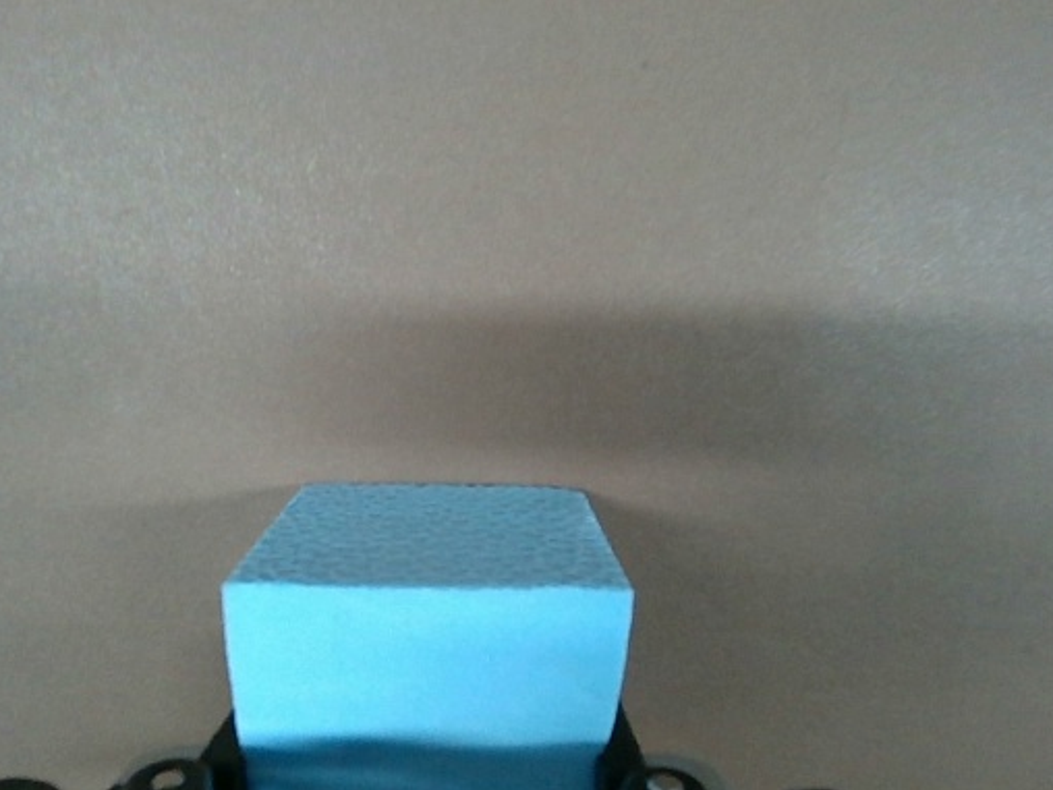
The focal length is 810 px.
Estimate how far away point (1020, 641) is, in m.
0.185
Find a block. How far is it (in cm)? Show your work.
Pixel: (425, 635)
Edge pixels: (235, 706), (616, 706)
Apparent span = 616 − 235 = 381 px
Actual span ≈ 5.9 cm
Distance = focal length × actual span ÷ apparent span = 810 × 5.9 ÷ 381 = 12.5 cm
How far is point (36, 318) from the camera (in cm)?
16.3
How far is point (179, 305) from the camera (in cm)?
16.4
